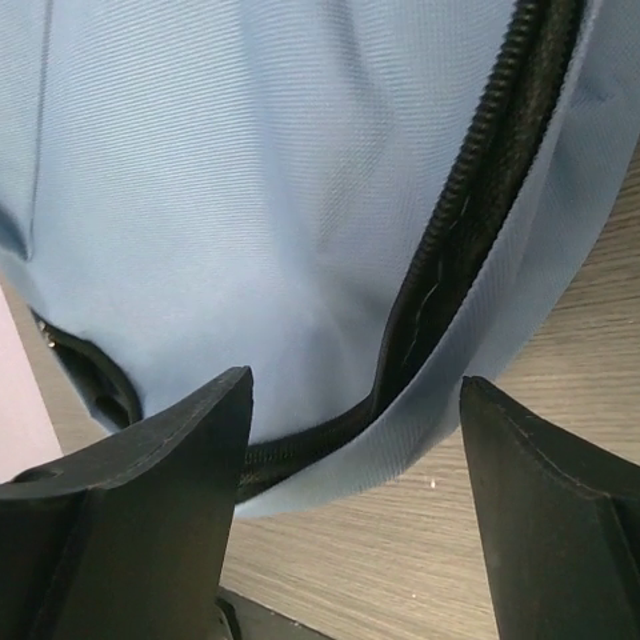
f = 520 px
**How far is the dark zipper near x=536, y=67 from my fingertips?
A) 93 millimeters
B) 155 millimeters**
A)

